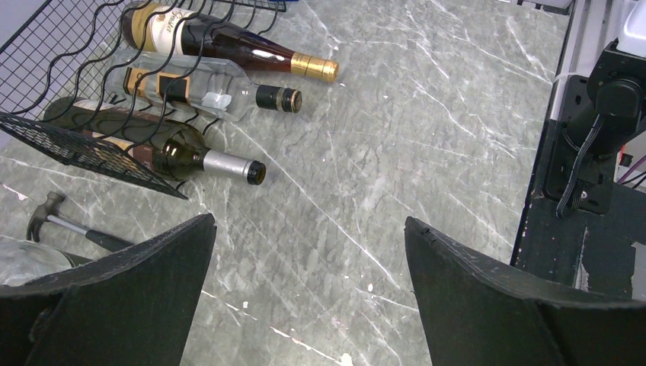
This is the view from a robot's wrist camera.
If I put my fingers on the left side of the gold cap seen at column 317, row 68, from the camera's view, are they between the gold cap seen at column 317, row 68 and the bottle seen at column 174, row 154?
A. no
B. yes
B
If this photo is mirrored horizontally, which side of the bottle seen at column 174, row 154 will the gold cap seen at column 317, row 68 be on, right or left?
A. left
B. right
A
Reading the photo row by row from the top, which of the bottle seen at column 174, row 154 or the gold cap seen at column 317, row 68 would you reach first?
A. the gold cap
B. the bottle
A
